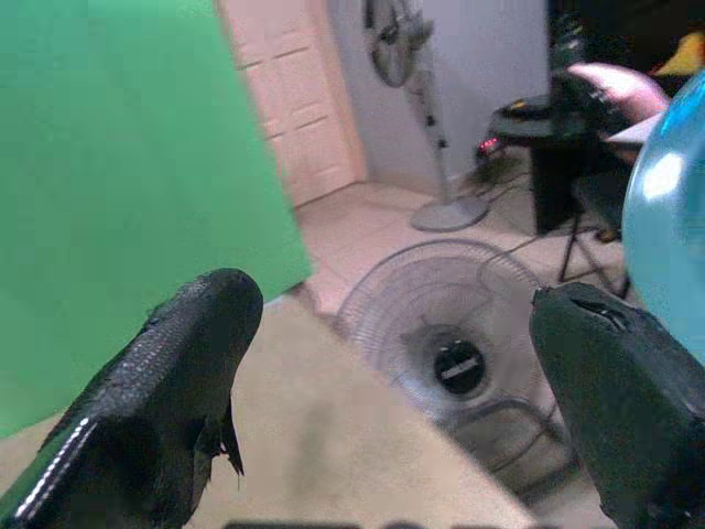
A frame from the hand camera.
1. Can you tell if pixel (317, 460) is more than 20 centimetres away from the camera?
Yes.
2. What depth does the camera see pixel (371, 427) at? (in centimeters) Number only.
28.0
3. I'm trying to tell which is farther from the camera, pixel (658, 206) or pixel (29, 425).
pixel (29, 425)
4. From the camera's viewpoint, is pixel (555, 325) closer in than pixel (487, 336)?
Yes.
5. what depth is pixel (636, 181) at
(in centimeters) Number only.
25.3
